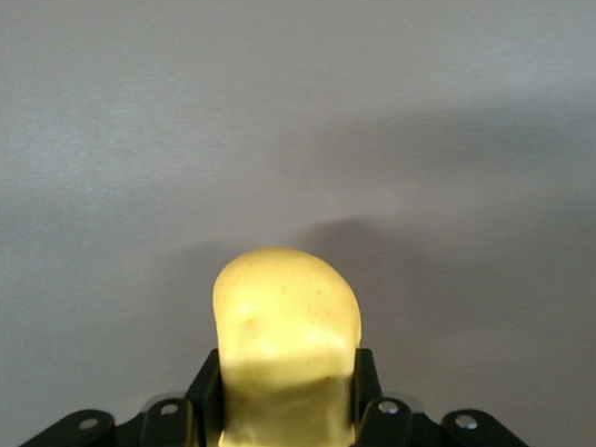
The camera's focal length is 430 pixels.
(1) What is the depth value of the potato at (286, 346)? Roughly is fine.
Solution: 138 mm
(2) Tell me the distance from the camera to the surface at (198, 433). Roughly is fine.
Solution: 121 mm
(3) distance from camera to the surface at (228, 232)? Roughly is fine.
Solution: 215 mm
